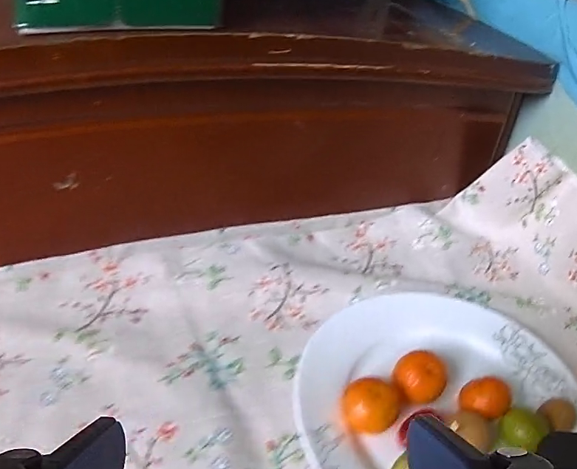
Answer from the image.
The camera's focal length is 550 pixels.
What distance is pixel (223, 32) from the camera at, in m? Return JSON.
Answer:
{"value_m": 0.302}
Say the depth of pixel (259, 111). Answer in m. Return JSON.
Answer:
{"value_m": 0.359}
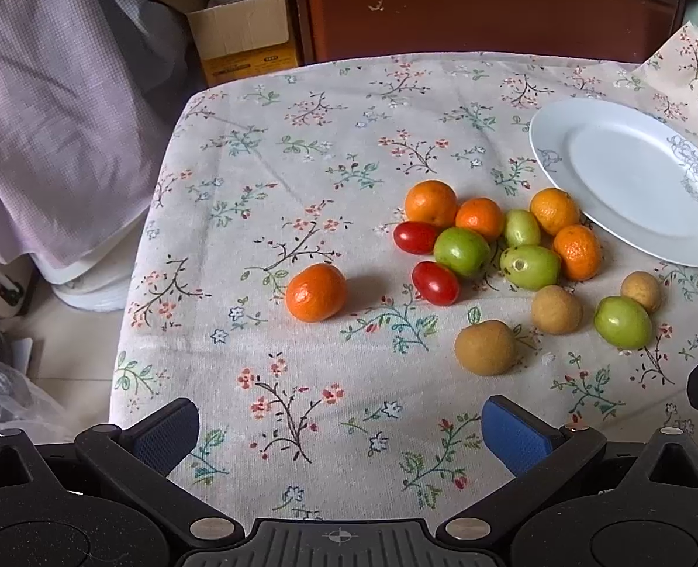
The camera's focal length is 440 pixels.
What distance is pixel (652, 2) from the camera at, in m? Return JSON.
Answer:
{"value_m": 0.331}
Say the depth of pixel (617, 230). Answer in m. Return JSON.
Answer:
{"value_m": 0.250}
